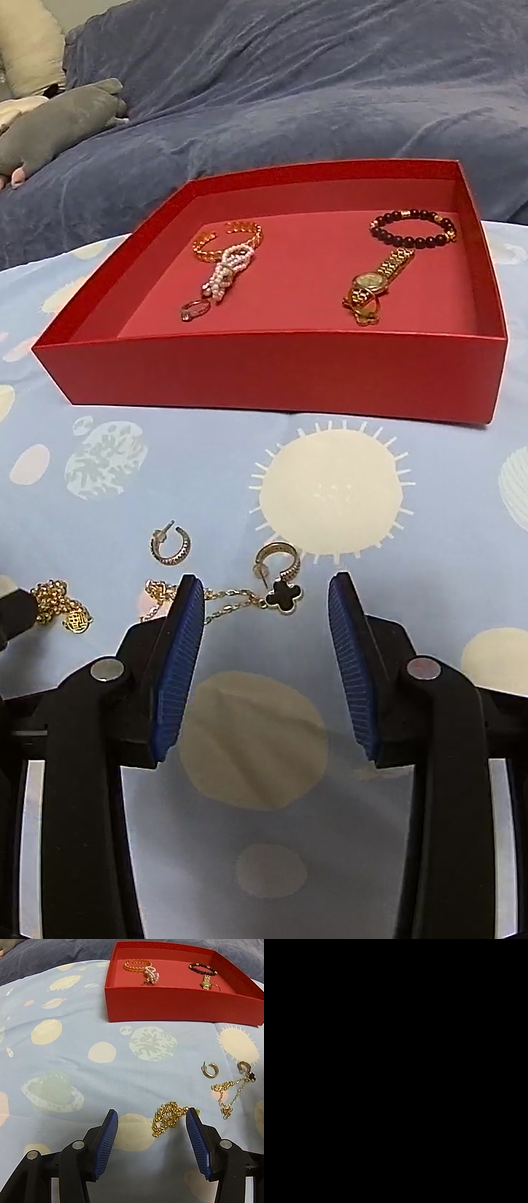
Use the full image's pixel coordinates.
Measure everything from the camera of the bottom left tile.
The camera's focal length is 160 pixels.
How far are the red tray @ column 184, row 1005 and the surface at column 71, row 1135 from each other? (in cm)
18.0 cm.
camera to the surface at column 172, row 1180 distance pls
(in cm)
10.3 cm.
The surface at column 91, row 986 to the surface at column 257, row 1021, how far? (in cm)
27.4 cm.
Which is the far one, the red tray @ column 184, row 1005 or the surface at column 91, row 986?
The surface at column 91, row 986.
What's the z-distance of the surface at column 257, row 1021 from the camera? (in cm)
19.0 cm.
Relative to the camera, is the surface at column 219, row 1064 nearer than the surface at column 227, row 1131? Return a boolean.
False
